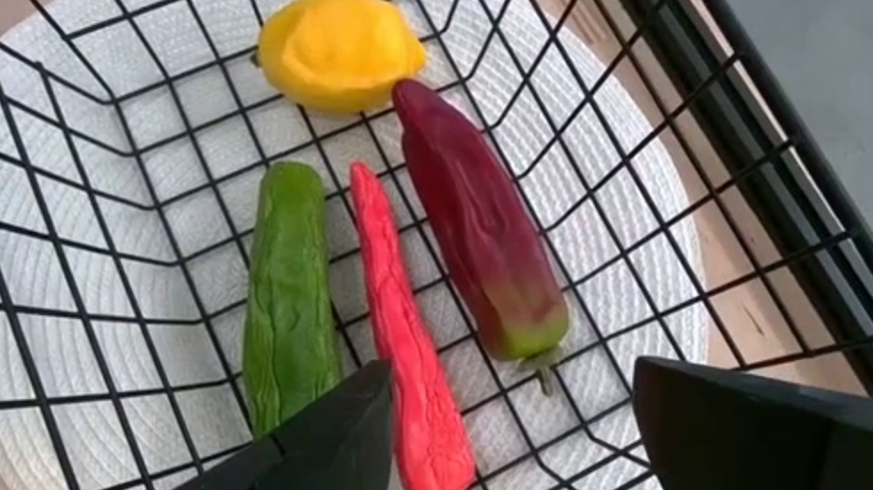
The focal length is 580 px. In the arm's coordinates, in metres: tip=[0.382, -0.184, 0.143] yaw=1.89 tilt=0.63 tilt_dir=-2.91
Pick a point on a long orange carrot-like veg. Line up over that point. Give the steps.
Long orange carrot-like veg: pixel (430, 439)
Where the gripper would land: (468, 414)
Offset right in the image ~ -0.016 m
Offset up in the image ~ -0.010 m
Image right, in the arm's axes = (cos(yaw), sin(yaw)) = (cos(1.89), sin(1.89)) = (-0.314, 0.949)
Image up, in the arm's axes = (-sin(yaw), cos(yaw)) = (-0.949, -0.314)
Move = offset right * image right + offset up * image up = -0.016 * (-0.314, 0.949) + (-0.010) * (-0.949, -0.314) = (0.015, -0.012) m
Goal = tip + move = (0.382, -0.184) + (0.015, -0.012) = (0.397, -0.196) m
Length of the move = sqrt(0.015**2 + (-0.012)**2) = 0.019 m
Lined up before moving (within 0.02 m)? 0.019 < 0.02, so yes
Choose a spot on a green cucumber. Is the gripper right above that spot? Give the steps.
Green cucumber: pixel (293, 369)
Where the gripper would land: (468, 414)
Offset right in the image ~ -0.067 m
Offset up in the image ~ 0.014 m
Image right, in the arm's axes = (cos(yaw), sin(yaw)) = (cos(1.89), sin(1.89)) = (-0.314, 0.949)
Image up, in the arm's axes = (-sin(yaw), cos(yaw)) = (-0.949, -0.314)
Move = offset right * image right + offset up * image up = -0.067 * (-0.314, 0.949) + 0.014 * (-0.949, -0.314) = (0.008, -0.068) m
Goal = tip + move = (0.382, -0.184) + (0.008, -0.068) = (0.390, -0.252) m
Length of the move = sqrt(0.008**2 + (-0.068)**2) = 0.068 m
Lined up (within 0.02 m)? 0.068 >= 0.02, so no
